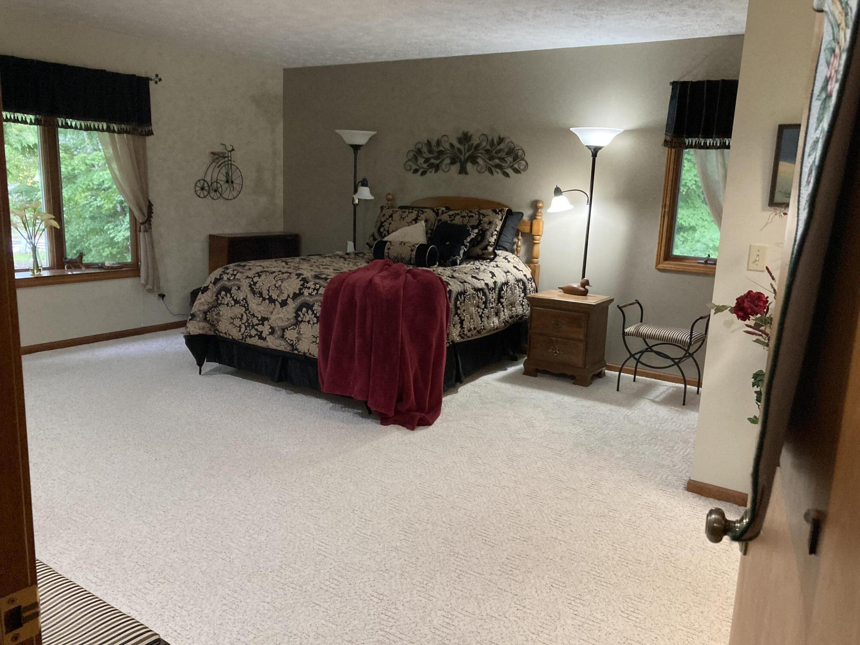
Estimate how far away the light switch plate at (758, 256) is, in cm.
299.5
